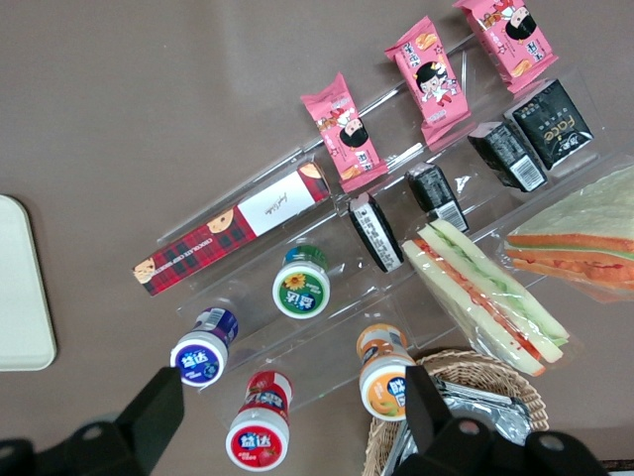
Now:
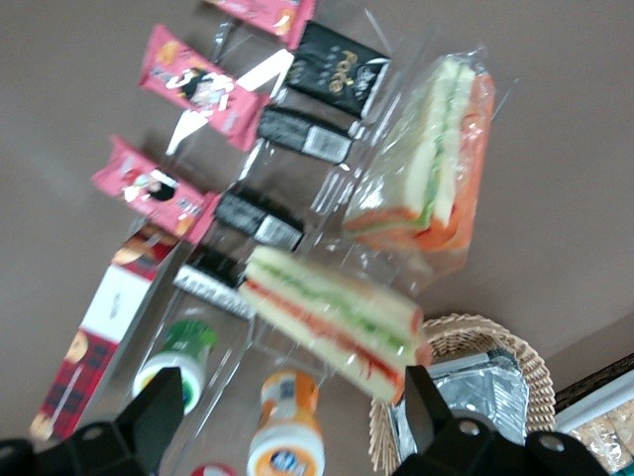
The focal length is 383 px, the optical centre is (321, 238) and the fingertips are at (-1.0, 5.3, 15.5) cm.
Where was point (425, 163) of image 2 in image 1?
out of view
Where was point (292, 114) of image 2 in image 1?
[518, 139]
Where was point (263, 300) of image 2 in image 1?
[429, 260]
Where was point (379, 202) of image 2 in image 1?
[587, 228]
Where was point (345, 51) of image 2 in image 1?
[569, 115]
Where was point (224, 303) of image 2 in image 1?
[378, 248]
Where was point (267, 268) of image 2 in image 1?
[445, 237]
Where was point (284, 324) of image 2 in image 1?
[443, 285]
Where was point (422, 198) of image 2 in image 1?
out of view
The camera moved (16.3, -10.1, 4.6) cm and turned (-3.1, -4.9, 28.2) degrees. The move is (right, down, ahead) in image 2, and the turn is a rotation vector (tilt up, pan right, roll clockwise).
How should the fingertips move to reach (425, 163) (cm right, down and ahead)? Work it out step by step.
Same point in image 1: out of view, so can't triangulate
Depth by eye ≈ 20.7 cm
Right of the camera = (x − centre x) × depth / focal length = (425 − 321) × 20.7 / 383 = 5.6 cm
Down from the camera = (y − centre y) × depth / focal length = (163 − 238) × 20.7 / 383 = -4.1 cm
From the fingertips = (right, down, depth) − fingertips = (5.6, -4.1, 20.7) − (-1.0, 5.3, 15.5) = (6.6, -9.4, 5.2) cm
Is that point where the fingertips would close? no
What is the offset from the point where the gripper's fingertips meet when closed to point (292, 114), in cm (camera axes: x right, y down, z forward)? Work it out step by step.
Same point in image 1: (518, 139)
Lens distortion: small
With the camera's turn undone = (518, 139) rotated by (3.1, 4.9, -28.2) degrees = (483, 17)
Parallax in x = 483 − 292 = 191 px
Pixels from centre = 483 − 321 = 162 px
Depth = (focal length × move right − pixels from centre × move ahead) / parallax = (383 × 16.3 − 162 × 4.6) / 191 = (6242.9 − 745.2) / 191 = 5497.7 / 191 = 28.8 cm
Right of the camera = (x − centre x) × depth / focal length = (292 − 321) × 28.8 / 383 = -2.2 cm
Down from the camera = (y − centre y) × depth / focal length = (114 − 238) × 28.8 / 383 = -9.3 cm
From the fingertips = (right, down, depth) − fingertips = (-2.2, -9.3, 28.8) − (-1.0, 5.3, 15.5) = (-1.2, -14.6, 13.3) cm
Is that point where the fingertips would close? no
